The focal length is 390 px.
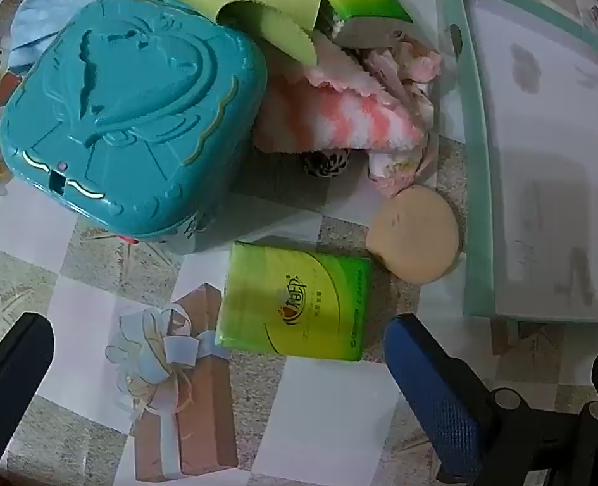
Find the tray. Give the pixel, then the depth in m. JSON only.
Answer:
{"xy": [476, 163], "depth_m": 0.246}

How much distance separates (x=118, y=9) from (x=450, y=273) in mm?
249

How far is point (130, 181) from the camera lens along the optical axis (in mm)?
140

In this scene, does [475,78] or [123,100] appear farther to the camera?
[475,78]

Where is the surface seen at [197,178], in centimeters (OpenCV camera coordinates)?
(-4.0, -2.5, 14.8)

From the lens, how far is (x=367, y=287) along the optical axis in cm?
20.7

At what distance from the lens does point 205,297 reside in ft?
0.73

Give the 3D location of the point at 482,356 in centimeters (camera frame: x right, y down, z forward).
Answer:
(12.6, 7.7, 23.4)

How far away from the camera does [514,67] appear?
0.27 m

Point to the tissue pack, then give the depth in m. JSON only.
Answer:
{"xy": [293, 304], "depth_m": 0.201}

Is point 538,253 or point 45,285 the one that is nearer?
point 45,285

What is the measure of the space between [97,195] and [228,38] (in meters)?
0.09

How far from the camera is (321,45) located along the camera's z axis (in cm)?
18.0

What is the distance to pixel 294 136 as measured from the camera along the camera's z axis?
19.8 centimetres

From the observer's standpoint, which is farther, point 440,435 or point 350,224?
point 350,224

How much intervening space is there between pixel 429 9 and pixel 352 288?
24.1 cm

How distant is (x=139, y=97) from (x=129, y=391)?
0.17 metres

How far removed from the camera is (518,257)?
0.25 metres

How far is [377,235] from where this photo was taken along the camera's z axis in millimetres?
236
